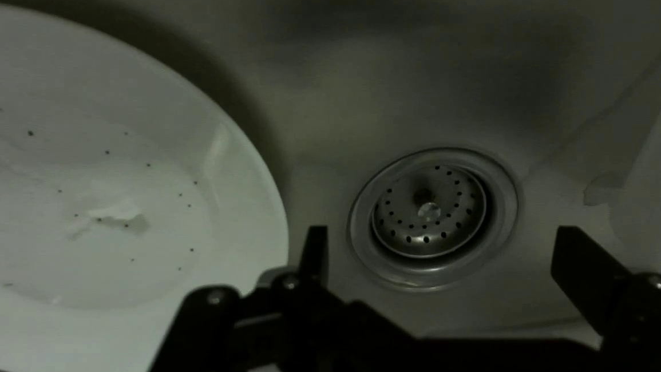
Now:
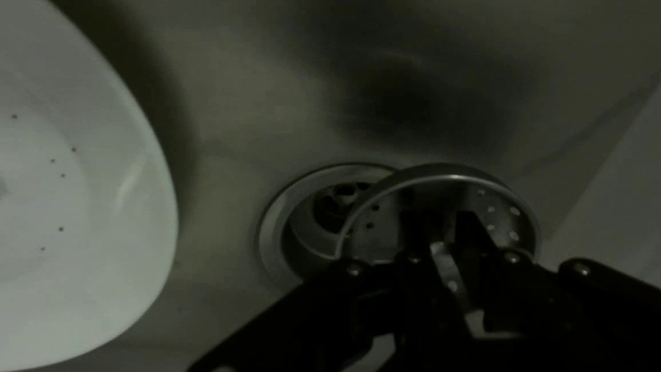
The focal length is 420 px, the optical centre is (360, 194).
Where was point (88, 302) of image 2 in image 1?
hidden
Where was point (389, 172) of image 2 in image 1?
[456, 152]
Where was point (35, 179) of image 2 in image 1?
[169, 212]
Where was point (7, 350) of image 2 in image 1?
hidden
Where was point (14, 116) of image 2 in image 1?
[148, 165]
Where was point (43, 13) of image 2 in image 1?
[169, 79]
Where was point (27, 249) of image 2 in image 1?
[168, 270]
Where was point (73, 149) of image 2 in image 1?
[195, 182]
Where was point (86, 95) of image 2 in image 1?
[204, 137]
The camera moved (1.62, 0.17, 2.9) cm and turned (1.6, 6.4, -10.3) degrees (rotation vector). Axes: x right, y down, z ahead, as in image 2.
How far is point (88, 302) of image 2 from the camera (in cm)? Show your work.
Match in image 1: hidden, so can't triangulate
Estimated depth ≈ 22.6 cm
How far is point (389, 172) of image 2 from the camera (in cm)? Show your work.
Match in image 1: (456, 152)
Lens distortion: small
Corrected for the turn = (456, 152) rotated by (-1.6, -6.4, 10.3) degrees = (413, 178)
Shift in x = 413 − 389 = 24 px
Pixels from centre = 413 − 360 = 53 px
Depth = (focal length × move right − pixels from centre × move ahead) / shift = (420 × 1.62 − 53 × 2.9) / 24 = (680.4 − 153.7) / 24 = 526.7 / 24 = 21.9 cm
